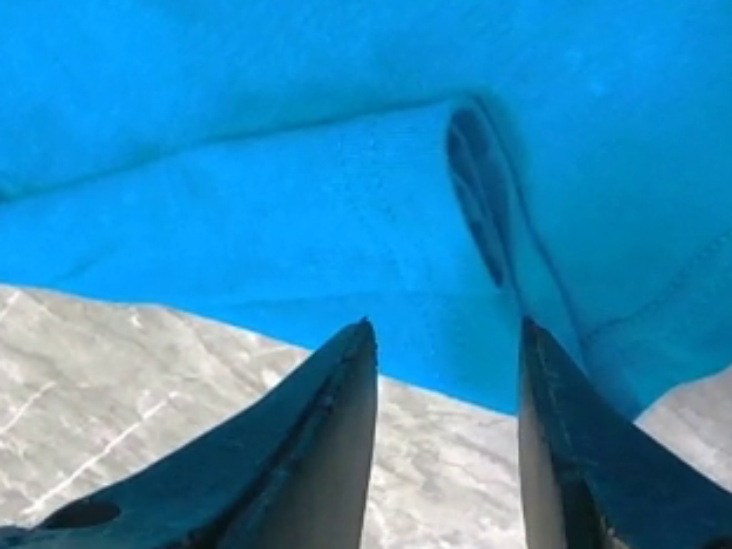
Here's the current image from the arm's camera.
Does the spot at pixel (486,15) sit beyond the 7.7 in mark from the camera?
No
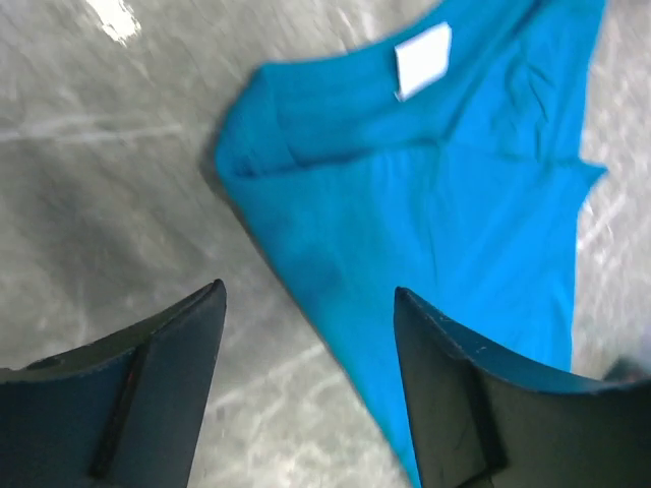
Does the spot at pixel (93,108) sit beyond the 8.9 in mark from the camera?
No
